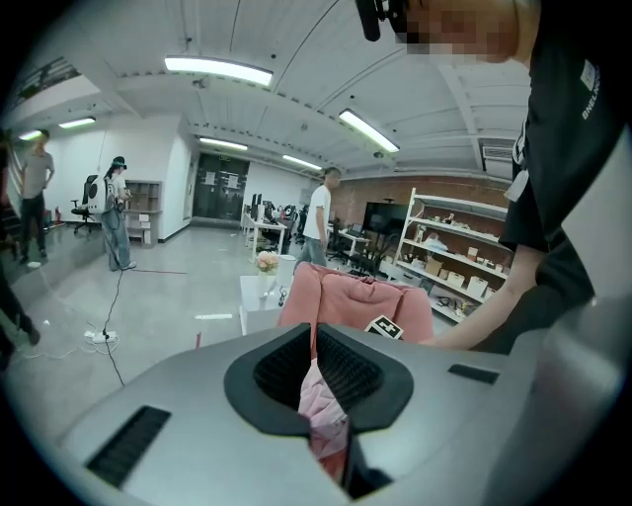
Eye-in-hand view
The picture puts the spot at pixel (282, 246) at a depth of 3.77 metres.
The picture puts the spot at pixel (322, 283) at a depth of 0.65 metres.
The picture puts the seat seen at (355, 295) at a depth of 0.63 metres.
